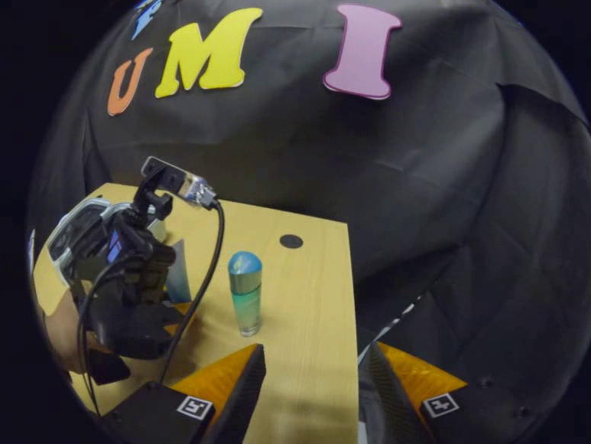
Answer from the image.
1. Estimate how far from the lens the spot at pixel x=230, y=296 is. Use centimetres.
approximately 42.5 centimetres
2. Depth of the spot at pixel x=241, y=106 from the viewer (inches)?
approximately 24.0 inches
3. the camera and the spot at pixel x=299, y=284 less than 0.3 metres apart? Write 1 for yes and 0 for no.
0
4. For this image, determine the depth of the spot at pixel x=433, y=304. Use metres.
approximately 0.737 metres
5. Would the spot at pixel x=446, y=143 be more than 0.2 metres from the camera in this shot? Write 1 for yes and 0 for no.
1
